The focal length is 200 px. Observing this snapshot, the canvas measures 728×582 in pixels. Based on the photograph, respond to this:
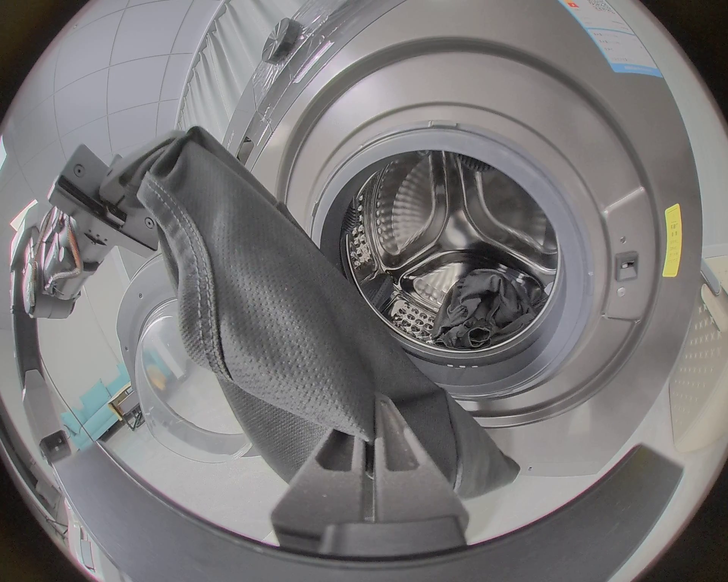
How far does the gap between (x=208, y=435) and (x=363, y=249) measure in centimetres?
59.0

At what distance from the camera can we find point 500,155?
0.339ft

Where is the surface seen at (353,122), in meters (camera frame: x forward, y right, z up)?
(0.152, -0.011, 0.160)

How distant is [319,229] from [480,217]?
13.11 inches

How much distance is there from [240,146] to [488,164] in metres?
0.324

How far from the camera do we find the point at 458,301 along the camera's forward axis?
364 millimetres

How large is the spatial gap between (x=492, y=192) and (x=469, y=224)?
8.5 centimetres

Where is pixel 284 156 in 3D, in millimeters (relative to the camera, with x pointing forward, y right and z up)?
(205, -99, 166)

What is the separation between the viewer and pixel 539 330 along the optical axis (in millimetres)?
190

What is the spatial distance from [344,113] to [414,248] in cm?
38.6

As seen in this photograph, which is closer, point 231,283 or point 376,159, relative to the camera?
point 231,283

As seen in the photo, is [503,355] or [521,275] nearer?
[503,355]

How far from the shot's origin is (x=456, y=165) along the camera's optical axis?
1.136ft

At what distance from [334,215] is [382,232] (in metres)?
0.332

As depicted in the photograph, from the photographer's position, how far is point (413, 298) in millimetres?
582

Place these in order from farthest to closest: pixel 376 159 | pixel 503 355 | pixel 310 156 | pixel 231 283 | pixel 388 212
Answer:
pixel 388 212 > pixel 503 355 > pixel 310 156 > pixel 376 159 > pixel 231 283

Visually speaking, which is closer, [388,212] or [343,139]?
[343,139]

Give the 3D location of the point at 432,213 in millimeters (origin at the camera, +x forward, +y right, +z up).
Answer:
(424, 156, 177)

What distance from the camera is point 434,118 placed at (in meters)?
0.118

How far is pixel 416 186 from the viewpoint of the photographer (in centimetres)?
42.6

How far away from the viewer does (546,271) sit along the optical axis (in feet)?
1.096

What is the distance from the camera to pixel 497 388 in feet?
0.651

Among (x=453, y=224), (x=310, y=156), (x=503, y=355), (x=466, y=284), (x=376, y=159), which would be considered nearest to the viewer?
(x=376, y=159)
